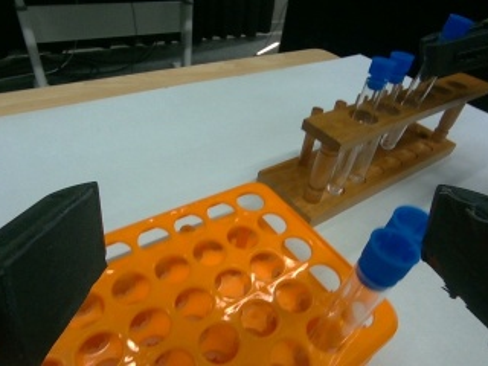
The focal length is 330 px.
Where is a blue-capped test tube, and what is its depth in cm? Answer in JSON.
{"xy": [456, 26], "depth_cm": 23.5}
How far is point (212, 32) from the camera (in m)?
2.442
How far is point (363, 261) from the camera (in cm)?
11.4
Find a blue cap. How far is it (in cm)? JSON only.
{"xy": [389, 256], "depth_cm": 10.8}
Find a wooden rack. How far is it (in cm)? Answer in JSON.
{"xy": [298, 179], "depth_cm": 29.3}
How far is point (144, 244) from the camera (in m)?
0.241
